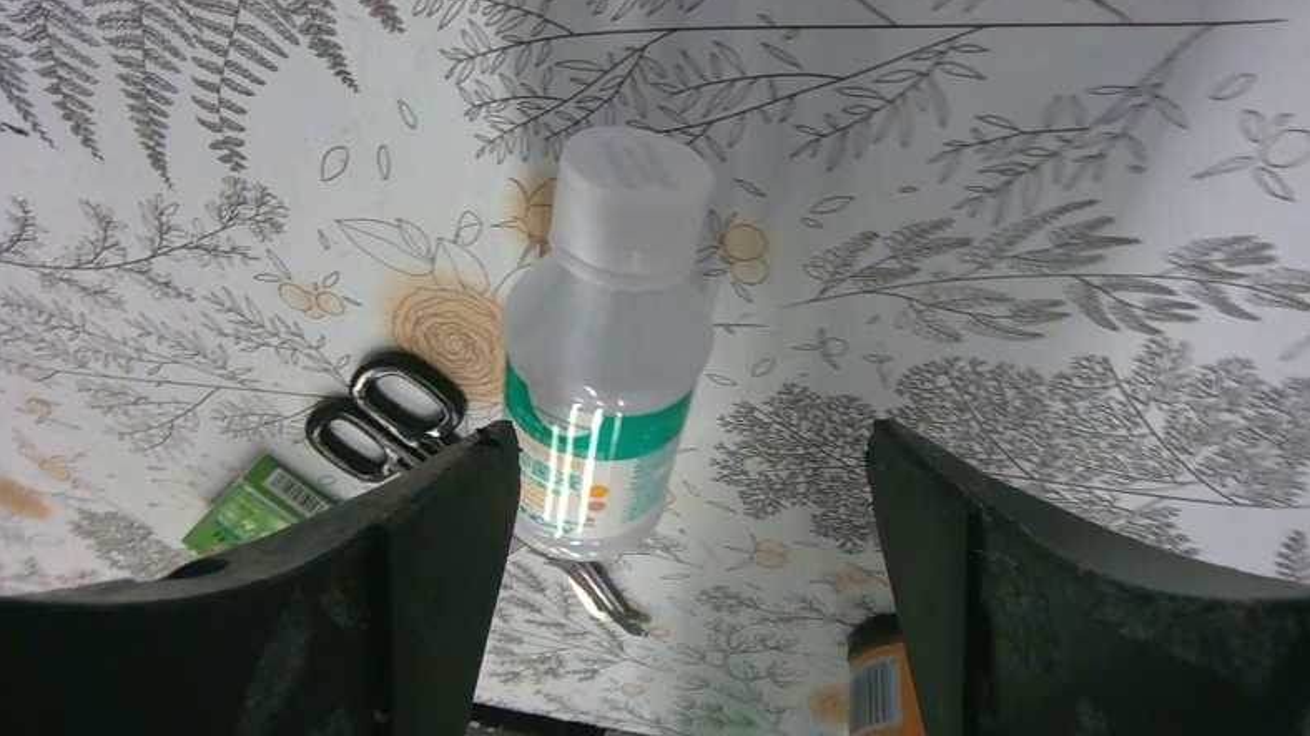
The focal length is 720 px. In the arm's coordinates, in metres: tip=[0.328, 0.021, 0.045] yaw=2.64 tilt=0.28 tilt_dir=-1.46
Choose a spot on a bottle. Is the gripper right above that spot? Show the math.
Bottle: pixel (609, 324)
Going straight down, the gripper lands at: (720, 320)
Offset right in the image ≈ -0.017 m
Offset up in the image ≈ 0.024 m
Image right, in the arm's axes = (cos(yaw), sin(yaw)) = (cos(2.64), sin(2.64)) = (-0.877, 0.481)
Image up, in the arm's axes = (-sin(yaw), cos(yaw)) = (-0.481, -0.877)
Move = offset right × image right + offset up × image up = -0.017 × (-0.877, 0.481) + 0.024 × (-0.481, -0.877) = (0.003, -0.029) m
New position = tip + move = (0.328, 0.021) + (0.003, -0.029) = (0.331, -0.008) m
Distance to move = √(0.003² + (-0.029)²) = 0.029 m
Lined up (within 0.02 m)? 0.029 ≥ 0.02, so no
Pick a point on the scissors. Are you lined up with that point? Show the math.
Scissors: pixel (403, 436)
Going straight down, the gripper lands at: (720, 320)
Offset right in the image ≈ -0.099 m
Offset up in the image ≈ -0.053 m
Image right, in the arm's axes = (cos(yaw), sin(yaw)) = (cos(2.64), sin(2.64)) = (-0.877, 0.481)
Image up, in the arm's axes = (-sin(yaw), cos(yaw)) = (-0.481, -0.877)
Move = offset right × image right + offset up × image up = -0.099 × (-0.877, 0.481) + (-0.053) × (-0.481, -0.877) = (0.112, -0.001) m
New position = tip + move = (0.328, 0.021) + (0.112, -0.001) = (0.440, 0.020) m
Distance to move = √(0.112² + (-0.001)²) = 0.112 m
Lined up (within 0.02 m)? 0.112 ≥ 0.02, so no
